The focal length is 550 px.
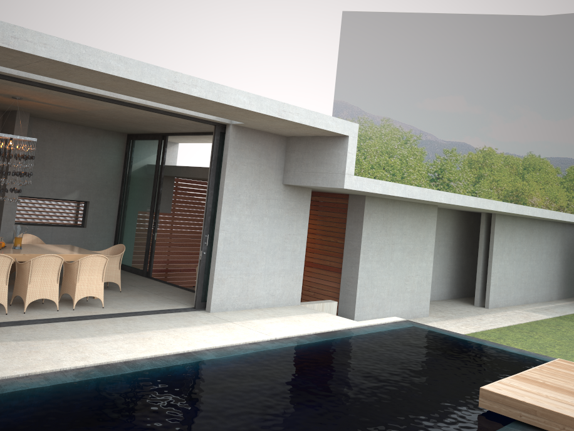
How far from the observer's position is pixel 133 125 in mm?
11354

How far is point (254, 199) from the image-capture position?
10.1 metres

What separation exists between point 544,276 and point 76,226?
661 inches

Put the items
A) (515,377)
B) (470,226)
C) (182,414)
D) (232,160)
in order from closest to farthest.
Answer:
(182,414) < (515,377) < (232,160) < (470,226)

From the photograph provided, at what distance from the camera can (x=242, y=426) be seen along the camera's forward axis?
16.8ft

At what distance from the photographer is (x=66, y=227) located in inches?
496

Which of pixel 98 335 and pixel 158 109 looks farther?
pixel 158 109

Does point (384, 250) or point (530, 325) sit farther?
point (530, 325)

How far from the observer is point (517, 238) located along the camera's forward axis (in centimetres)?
1908

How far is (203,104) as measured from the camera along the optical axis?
25.5 feet

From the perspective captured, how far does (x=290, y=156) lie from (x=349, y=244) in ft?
10.7

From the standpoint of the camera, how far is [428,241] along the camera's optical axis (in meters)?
14.8

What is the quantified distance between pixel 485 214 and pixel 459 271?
2449 millimetres

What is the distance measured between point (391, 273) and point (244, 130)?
585cm

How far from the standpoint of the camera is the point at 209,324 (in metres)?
8.80

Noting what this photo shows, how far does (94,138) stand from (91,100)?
459cm

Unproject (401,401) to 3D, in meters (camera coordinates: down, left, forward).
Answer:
(2.01, -1.24, 6.28)

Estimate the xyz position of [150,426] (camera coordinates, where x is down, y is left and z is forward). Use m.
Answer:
(1.79, 1.17, 4.89)

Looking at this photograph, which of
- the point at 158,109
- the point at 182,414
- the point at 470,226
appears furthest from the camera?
the point at 470,226

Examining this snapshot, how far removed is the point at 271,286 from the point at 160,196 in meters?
3.57

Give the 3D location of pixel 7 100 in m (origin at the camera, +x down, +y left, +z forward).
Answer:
(-2.01, 4.91, 9.50)

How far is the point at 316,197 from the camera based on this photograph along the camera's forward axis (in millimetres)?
13965

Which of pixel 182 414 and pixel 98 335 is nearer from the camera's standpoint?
pixel 182 414
